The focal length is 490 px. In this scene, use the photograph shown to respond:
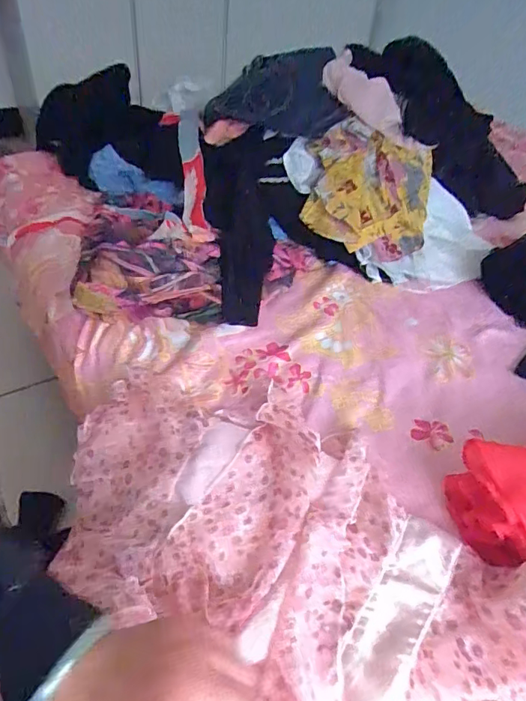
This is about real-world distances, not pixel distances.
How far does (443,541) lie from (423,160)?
2.173ft

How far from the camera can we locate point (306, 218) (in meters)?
0.826

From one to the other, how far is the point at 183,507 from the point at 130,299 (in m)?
0.305

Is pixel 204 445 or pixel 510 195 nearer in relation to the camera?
pixel 204 445

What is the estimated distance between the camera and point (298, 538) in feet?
1.487

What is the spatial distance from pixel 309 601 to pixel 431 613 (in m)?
0.111

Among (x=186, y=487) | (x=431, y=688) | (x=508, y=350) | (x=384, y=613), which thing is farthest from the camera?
(x=508, y=350)

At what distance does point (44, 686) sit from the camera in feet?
0.891

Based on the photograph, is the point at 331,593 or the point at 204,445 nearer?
the point at 331,593

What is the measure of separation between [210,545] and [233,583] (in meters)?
0.039

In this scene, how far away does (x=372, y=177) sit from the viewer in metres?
0.826

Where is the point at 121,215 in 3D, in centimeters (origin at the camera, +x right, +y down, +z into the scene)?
(-24.6, -23.5, 84.8)

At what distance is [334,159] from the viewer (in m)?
0.843

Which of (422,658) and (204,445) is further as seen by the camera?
(204,445)

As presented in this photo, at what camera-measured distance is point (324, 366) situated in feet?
2.191

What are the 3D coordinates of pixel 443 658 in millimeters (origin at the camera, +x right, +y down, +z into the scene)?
(149, 254, 402)

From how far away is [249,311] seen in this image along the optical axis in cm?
72.3

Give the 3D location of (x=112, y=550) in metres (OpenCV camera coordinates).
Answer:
(-0.154, 0.205, 0.501)

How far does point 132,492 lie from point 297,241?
1.668 feet

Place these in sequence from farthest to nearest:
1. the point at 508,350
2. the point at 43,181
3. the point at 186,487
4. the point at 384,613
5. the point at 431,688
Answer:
the point at 43,181, the point at 508,350, the point at 186,487, the point at 384,613, the point at 431,688

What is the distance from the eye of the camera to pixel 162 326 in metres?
0.696

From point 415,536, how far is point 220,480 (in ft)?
0.655

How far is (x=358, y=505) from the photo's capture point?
49.9 centimetres
